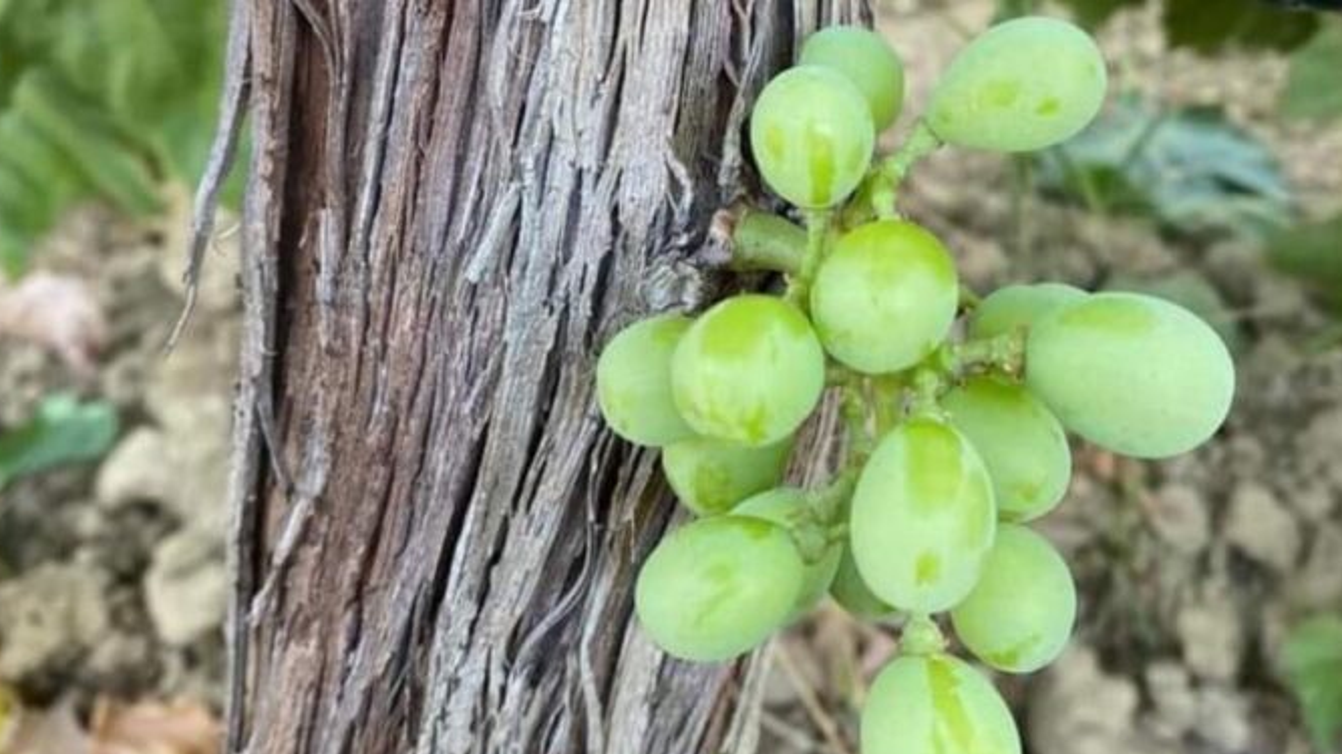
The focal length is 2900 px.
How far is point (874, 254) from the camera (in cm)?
34.9
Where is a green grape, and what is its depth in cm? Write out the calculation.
Location: (1131, 374)
Endpoints: (1029, 346), (1230, 401)
Apparent size = √((1230 − 1029)² + (401 − 346)²) = 208 px
Actual size ≈ 2.5 cm
Distance = focal length × actual size / apparent size = 2900 × 2.5 / 208 = 34.9 cm
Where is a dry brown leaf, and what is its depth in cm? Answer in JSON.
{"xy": [51, 318], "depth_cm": 67.3}
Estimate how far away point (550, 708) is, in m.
0.40
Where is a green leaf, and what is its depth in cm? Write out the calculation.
Location: (1171, 169)
Endpoints: (1041, 153), (1290, 194)
Apparent size = √((1290 − 1041)² + (194 − 153)²) = 252 px
Actual size ≈ 6.0 cm
Distance = focal length × actual size / apparent size = 2900 × 6.0 / 252 = 69.0 cm
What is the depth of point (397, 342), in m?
0.39
